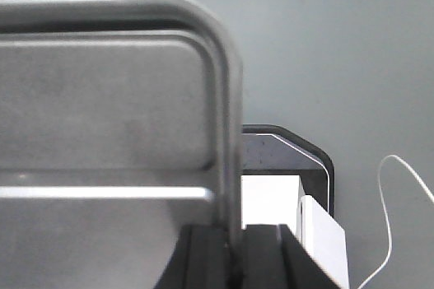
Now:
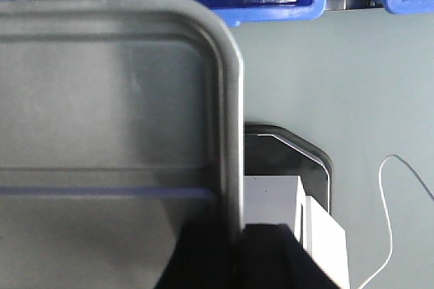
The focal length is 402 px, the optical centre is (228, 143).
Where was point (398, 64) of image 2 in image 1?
[397, 63]
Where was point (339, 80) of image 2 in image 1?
[338, 79]
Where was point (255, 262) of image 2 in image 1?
on the gripper
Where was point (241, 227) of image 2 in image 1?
on the gripper
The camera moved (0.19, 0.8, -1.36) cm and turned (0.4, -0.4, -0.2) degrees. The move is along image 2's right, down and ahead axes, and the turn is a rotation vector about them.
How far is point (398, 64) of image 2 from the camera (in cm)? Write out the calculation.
Match in image 1: (397, 63)
Lens distortion: small
Without the rotation = (397, 63) rotated by (-0.4, 0.4, 0.2) degrees = (400, 66)
Shift in x = 400 - 398 = 2 px, too small to triangulate
Estimated depth ≈ 92.1 cm
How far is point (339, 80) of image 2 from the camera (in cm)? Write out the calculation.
Match in image 1: (338, 79)
Lens distortion: small
Without the rotation = (338, 79) rotated by (-0.4, 0.4, 0.2) degrees = (341, 82)
Shift in x = 341 - 339 = 2 px, too small to triangulate
Estimated depth ≈ 94.5 cm
